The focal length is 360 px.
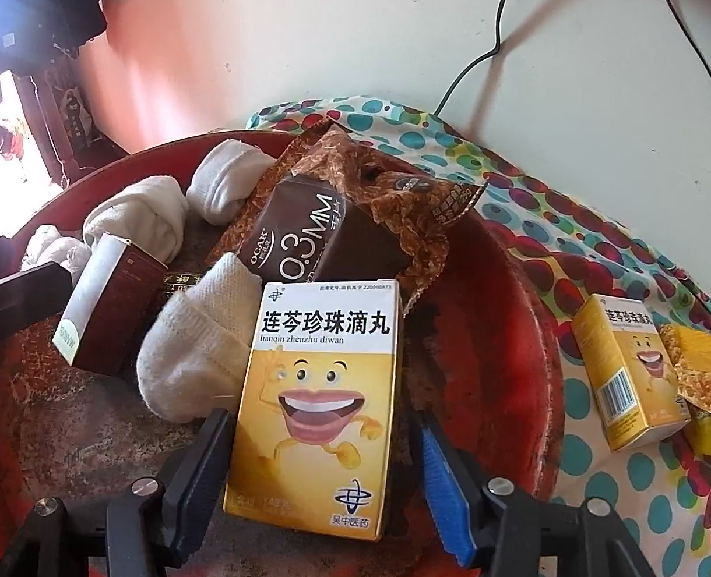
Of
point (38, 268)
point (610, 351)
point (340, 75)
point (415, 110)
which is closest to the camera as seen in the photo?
point (38, 268)

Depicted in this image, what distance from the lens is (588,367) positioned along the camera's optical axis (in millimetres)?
174

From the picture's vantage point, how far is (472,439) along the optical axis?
5.77 inches

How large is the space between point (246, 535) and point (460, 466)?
0.089m

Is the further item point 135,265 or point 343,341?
point 135,265

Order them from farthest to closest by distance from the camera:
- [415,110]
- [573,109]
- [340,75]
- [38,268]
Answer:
[340,75] > [415,110] > [573,109] > [38,268]

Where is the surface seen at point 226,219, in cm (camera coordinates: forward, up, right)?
(20.2, 4.2, -7.6)

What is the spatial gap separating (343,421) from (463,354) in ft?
0.312

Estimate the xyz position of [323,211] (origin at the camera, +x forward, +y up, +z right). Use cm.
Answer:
(17.4, 3.8, -1.5)

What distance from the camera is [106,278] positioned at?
12.8cm

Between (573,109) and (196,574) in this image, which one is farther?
(573,109)

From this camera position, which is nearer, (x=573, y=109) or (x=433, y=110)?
(x=573, y=109)

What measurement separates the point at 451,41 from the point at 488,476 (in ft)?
1.257

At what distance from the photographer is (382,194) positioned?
0.538 feet

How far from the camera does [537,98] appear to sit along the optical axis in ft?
0.911

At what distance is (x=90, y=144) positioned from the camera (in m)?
1.532

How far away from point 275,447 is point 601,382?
0.567 ft

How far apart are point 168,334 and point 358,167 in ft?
0.380

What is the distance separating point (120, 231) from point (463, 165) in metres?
0.286

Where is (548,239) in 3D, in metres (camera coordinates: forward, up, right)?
(0.256, 0.042, 0.154)

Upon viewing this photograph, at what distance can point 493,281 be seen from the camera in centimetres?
17.8

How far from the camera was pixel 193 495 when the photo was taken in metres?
0.067

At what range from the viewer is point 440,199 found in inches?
6.49
